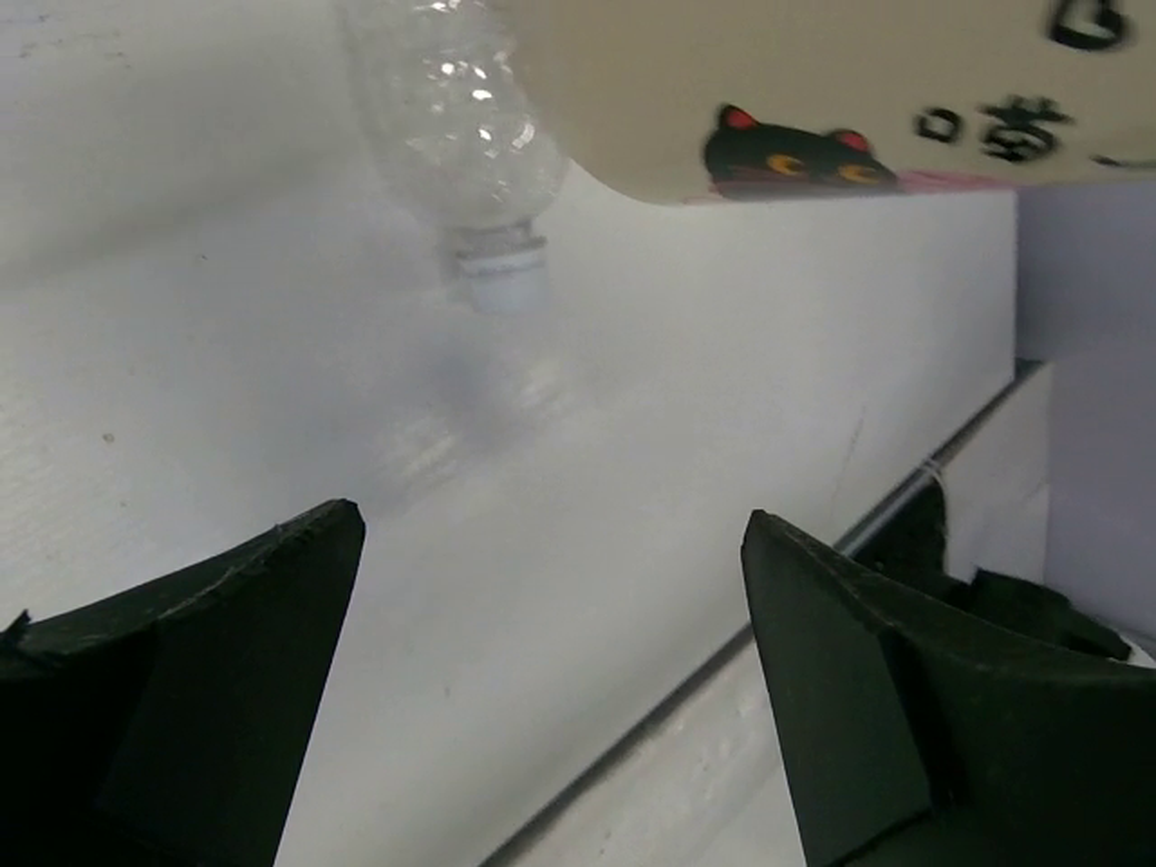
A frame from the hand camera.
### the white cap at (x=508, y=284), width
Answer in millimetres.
28 millimetres

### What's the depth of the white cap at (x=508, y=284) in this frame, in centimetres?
24.4 centimetres

